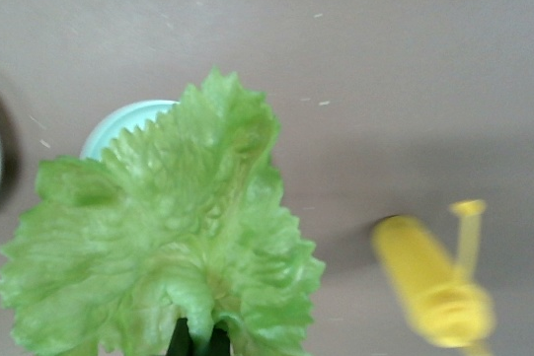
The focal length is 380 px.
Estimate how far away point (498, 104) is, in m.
0.34
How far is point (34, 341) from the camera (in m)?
0.14
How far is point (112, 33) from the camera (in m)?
0.37
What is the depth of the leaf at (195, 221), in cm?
14.8
